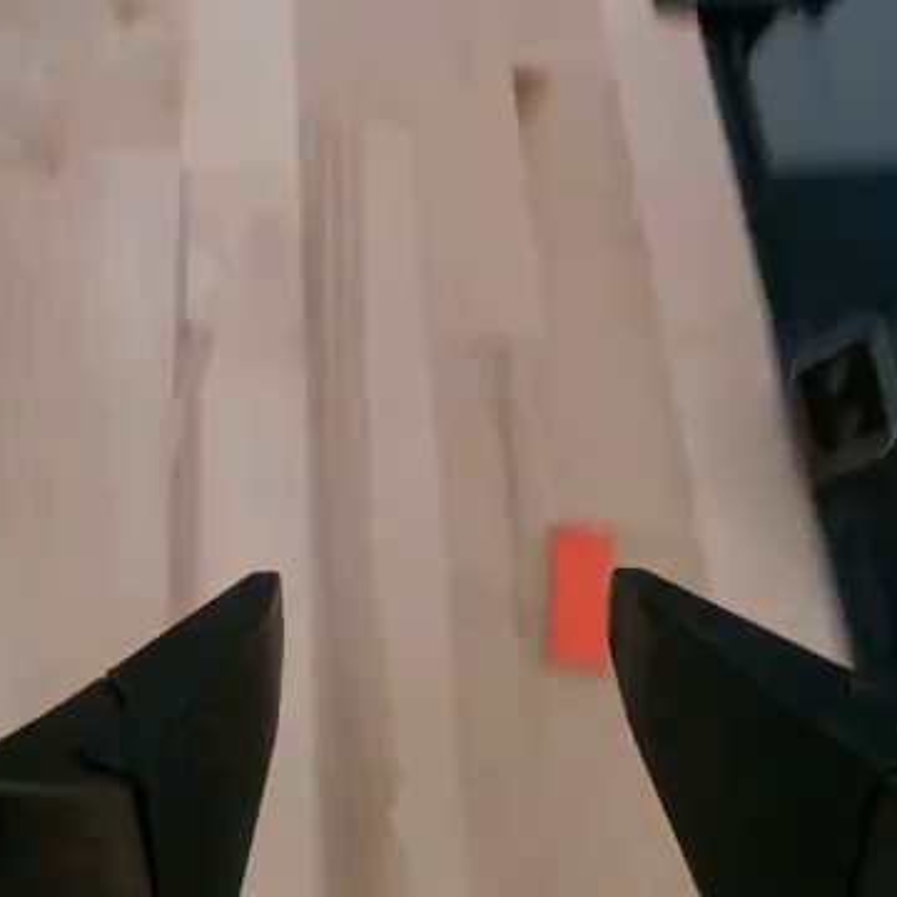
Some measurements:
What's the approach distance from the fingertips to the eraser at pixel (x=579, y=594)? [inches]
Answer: 5.6 inches more.
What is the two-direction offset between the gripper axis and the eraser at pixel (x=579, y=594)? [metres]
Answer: You'd move 0.061 metres to the right and 0.080 metres down.
